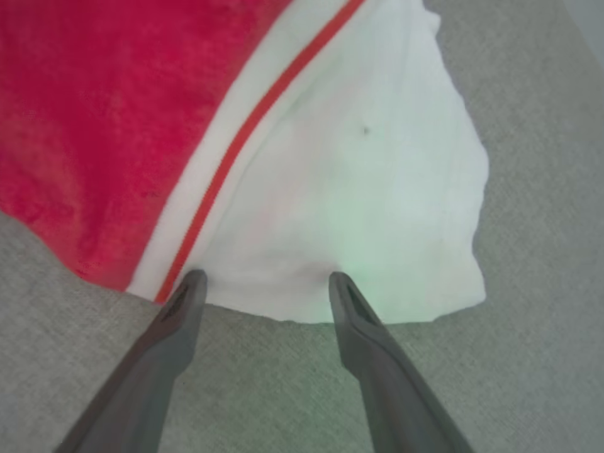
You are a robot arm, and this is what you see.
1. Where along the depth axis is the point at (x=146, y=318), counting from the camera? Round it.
Looks like 4 inches.
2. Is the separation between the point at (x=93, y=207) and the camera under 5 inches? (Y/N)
Y
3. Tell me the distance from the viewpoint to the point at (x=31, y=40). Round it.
The depth is 3 inches.
